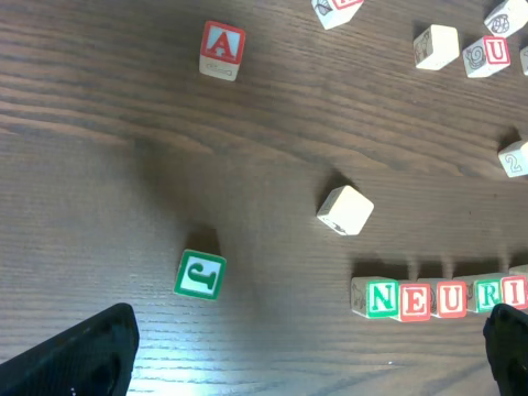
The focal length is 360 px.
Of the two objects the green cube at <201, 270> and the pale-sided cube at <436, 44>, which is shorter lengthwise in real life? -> The green cube
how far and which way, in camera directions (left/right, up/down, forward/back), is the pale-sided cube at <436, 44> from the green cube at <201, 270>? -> 7.6 inches to the right / 7.7 inches up / 3.4 inches forward
